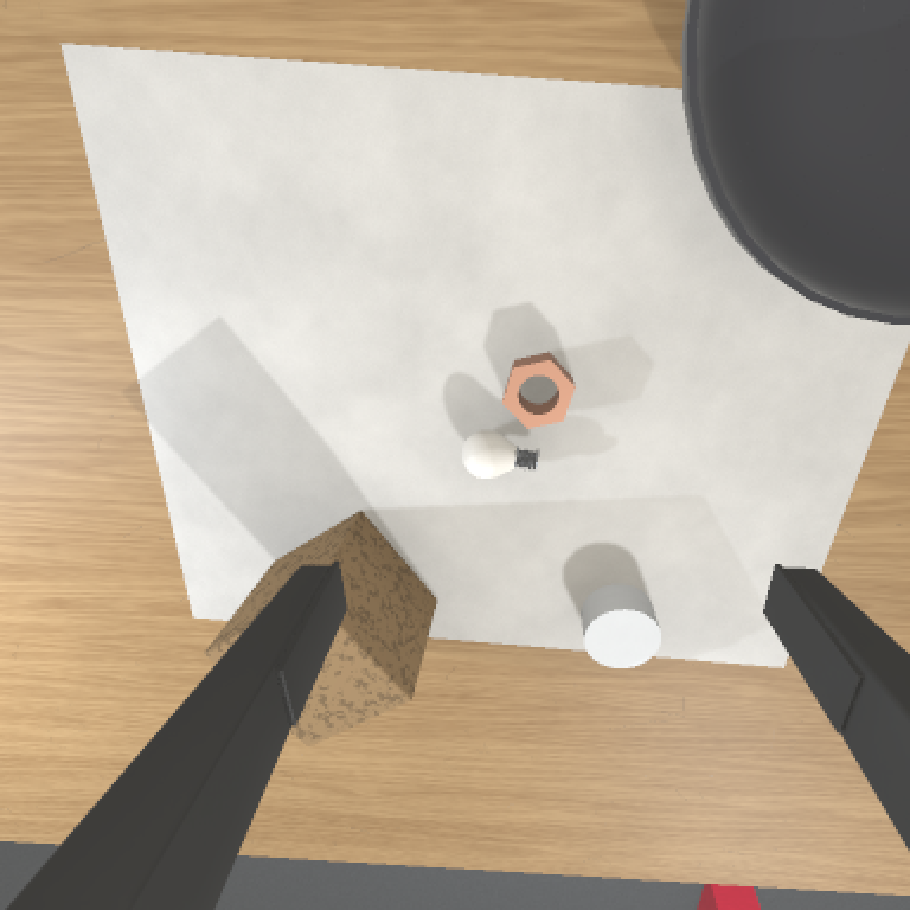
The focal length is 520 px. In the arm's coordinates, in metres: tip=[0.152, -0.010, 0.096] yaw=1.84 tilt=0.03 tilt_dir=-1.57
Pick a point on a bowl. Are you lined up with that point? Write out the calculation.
Bowl: at (908, 148)
Where the gripper would land: (542, 372)
Offset right in the picture ≈ 0.152 m
Offset up in the picture ≈ 0.099 m
Picture right, in the arm's axes = (cos(yaw), sin(yaw)) = (cos(1.84), sin(1.84)) = (-0.266, 0.964)
Picture up, in the arm's axes = (-sin(yaw), cos(yaw)) = (-0.964, -0.266)
Move = offset right × picture right + offset up × picture up = 0.152 × (-0.266, 0.964) + 0.099 × (-0.964, -0.266) = (-0.136, 0.120) m
Target = tip + move = (0.152, -0.010) + (-0.136, 0.120) = (0.016, 0.110) m
Length of the move = √((-0.136)² + 0.120²) = 0.181 m
Lined up (within 0.02 m)? 0.181 ≥ 0.02, so no
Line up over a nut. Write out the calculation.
Nut: at (539, 411)
Where the gripper would land: (542, 372)
Offset right in the picture ≈ -0.001 m
Offset up in the picture ≈ -0.016 m
Picture right, in the arm's axes = (cos(yaw), sin(yaw)) = (cos(1.84), sin(1.84)) = (-0.266, 0.964)
Picture up, in the arm's axes = (-sin(yaw), cos(yaw)) = (-0.964, -0.266)
Move = offset right × picture right + offset up × picture up = -0.001 × (-0.266, 0.964) + (-0.016) × (-0.964, -0.266) = (0.016, 0.003) m
Target = tip + move = (0.152, -0.010) + (0.016, 0.003) = (0.168, -0.007) m
Length of the move = √(0.016² + 0.003²) = 0.016 m
Lined up before moving (within 0.02 m)? 0.016 < 0.02, so yes
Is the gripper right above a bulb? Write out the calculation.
Bulb: at (494, 456)
Where the gripper would land: (542, 372)
Offset right in the picture ≈ -0.024 m
Offset up in the picture ≈ -0.037 m
Picture right, in the arm's axes = (cos(yaw), sin(yaw)) = (cos(1.84), sin(1.84)) = (-0.266, 0.964)
Picture up, in the arm's axes = (-sin(yaw), cos(yaw)) = (-0.964, -0.266)
Move = offset right × picture right + offset up × picture up = -0.024 × (-0.266, 0.964) + (-0.037) × (-0.964, -0.266) = (0.042, -0.013) m
Target = tip + move = (0.152, -0.010) + (0.042, -0.013) = (0.194, -0.023) m
Length of the move = √(0.042² + (-0.013)²) = 0.044 m
Lined up (within 0.02 m)? 0.044 ≥ 0.02, so no
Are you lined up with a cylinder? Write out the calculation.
Cylinder: at (619, 626)
Where the gripper would land: (542, 372)
Offset right in the picture ≈ 0.049 m
Offset up in the picture ≈ -0.146 m
Picture right, in the arm's axes = (cos(yaw), sin(yaw)) = (cos(1.84), sin(1.84)) = (-0.266, 0.964)
Picture up, in the arm's axes = (-sin(yaw), cos(yaw)) = (-0.964, -0.266)
Move = offset right × picture right + offset up × picture up = 0.049 × (-0.266, 0.964) + (-0.146) × (-0.964, -0.266) = (0.128, 0.086) m
Target = tip + move = (0.152, -0.010) + (0.128, 0.086) = (0.280, 0.076) m
Length of the move = √(0.128² + 0.086²) = 0.154 m
Lined up (within 0.02 m)? 0.154 ≥ 0.02, so no
